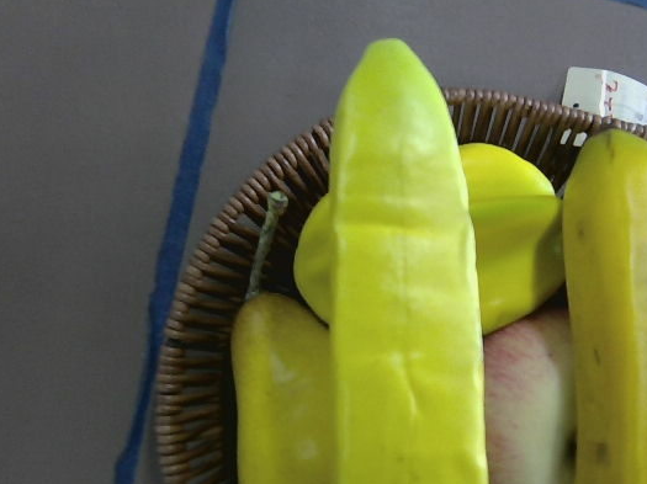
Depth estimate for point (444, 397), please. Answer: about 106 mm
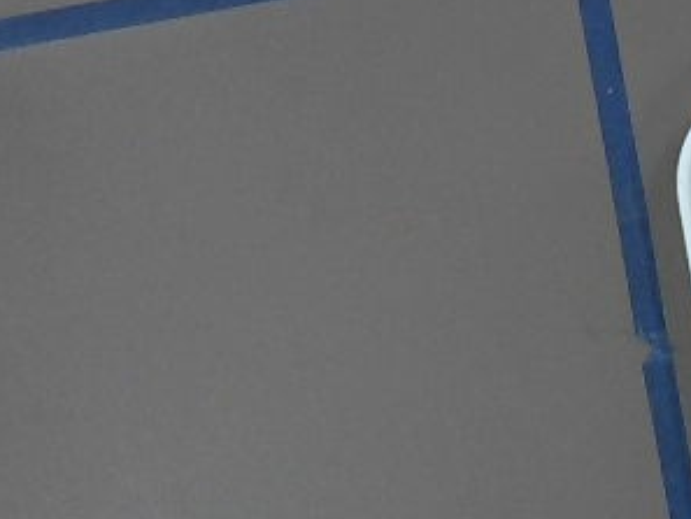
Depth estimate for point (373, 122), please. Answer: about 346 mm
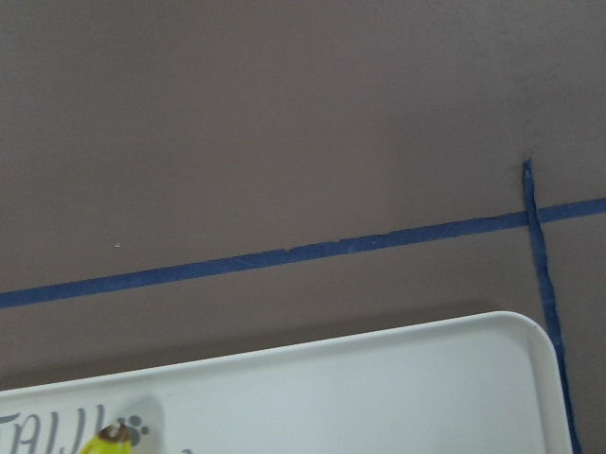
Depth estimate for point (445, 205), please. Answer: about 296 mm
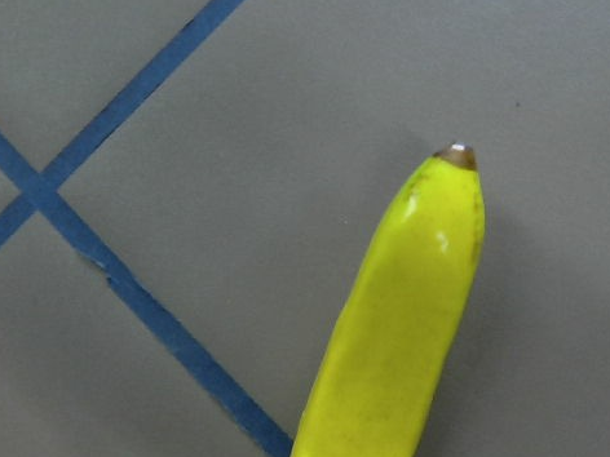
Depth estimate for point (436, 425), please. Answer: about 199 mm
